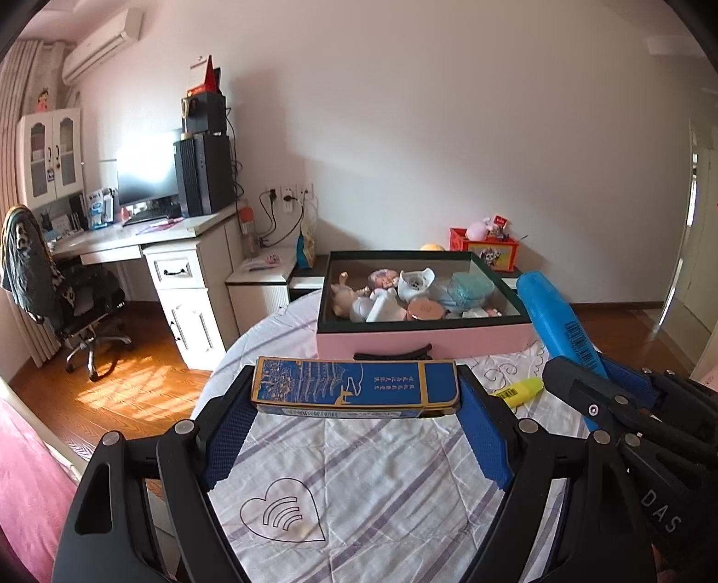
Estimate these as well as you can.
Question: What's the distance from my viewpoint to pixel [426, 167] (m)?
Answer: 1.33m

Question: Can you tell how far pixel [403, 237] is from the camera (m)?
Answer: 1.49m

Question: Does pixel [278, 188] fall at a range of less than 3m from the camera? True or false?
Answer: true

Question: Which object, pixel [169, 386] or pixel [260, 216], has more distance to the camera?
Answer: pixel [260, 216]

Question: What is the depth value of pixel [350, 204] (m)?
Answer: 1.42m

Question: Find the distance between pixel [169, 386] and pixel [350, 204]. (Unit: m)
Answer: 1.33m

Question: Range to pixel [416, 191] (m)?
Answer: 1.38m

